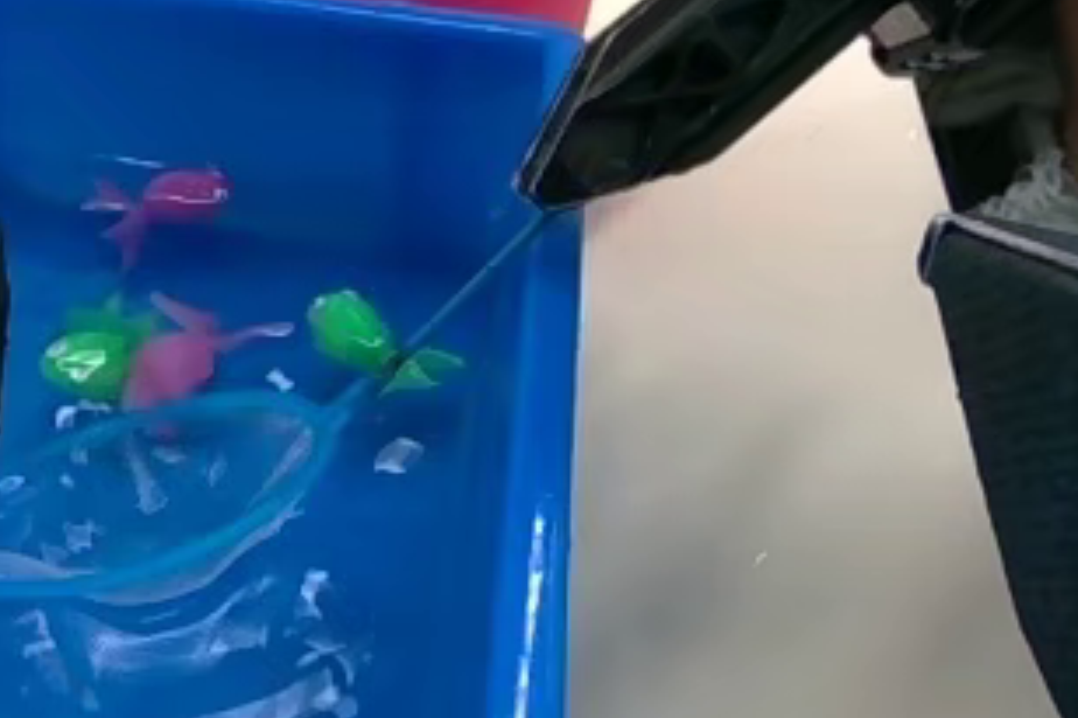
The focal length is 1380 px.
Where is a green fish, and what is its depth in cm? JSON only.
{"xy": [348, 323], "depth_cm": 32.7}
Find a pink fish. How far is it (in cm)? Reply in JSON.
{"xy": [183, 197], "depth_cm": 35.4}
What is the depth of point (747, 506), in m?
0.323
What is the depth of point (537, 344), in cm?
22.2
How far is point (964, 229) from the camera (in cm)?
9.5
